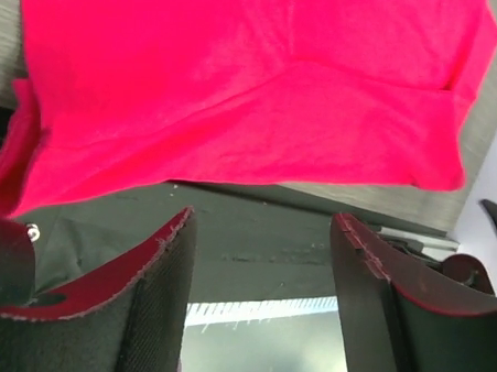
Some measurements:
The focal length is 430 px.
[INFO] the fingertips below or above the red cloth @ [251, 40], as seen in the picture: Below
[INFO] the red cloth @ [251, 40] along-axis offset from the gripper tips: 202 mm
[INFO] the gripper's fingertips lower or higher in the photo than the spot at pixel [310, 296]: Higher
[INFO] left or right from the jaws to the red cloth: Left
